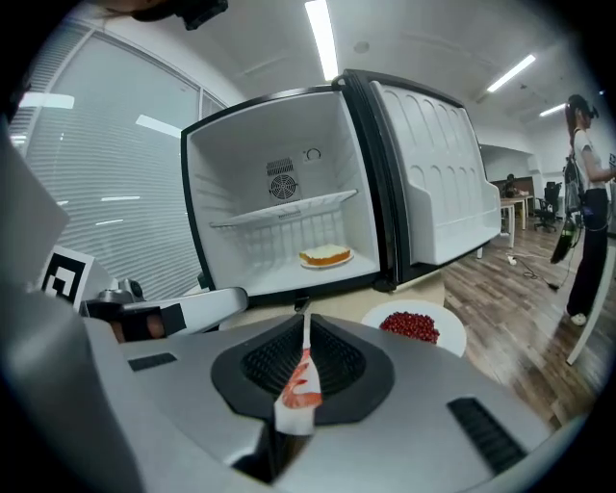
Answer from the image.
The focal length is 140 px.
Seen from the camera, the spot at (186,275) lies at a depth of 71.6 centimetres.
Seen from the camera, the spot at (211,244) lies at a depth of 31.1 centimetres.
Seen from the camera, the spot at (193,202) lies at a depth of 27.2 centimetres.
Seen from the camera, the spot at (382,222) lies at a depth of 27.5 centimetres.
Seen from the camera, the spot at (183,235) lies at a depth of 74.1 centimetres.
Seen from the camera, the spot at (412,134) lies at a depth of 21.3 centimetres.
